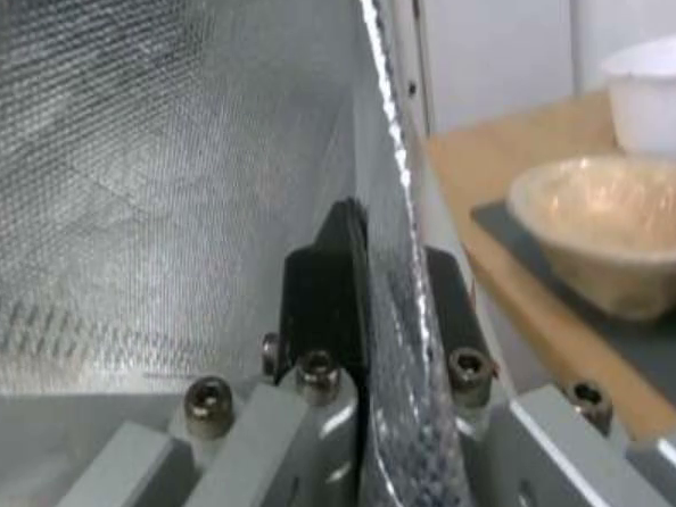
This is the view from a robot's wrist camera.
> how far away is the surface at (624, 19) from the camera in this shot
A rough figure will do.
1.21 meters
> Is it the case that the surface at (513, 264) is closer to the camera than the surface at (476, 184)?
yes
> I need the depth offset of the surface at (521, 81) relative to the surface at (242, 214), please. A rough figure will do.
1.18 meters
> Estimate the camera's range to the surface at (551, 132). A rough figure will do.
0.85 meters
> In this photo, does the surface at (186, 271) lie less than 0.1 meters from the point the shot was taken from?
no
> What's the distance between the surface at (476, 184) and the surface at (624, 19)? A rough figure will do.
0.73 meters
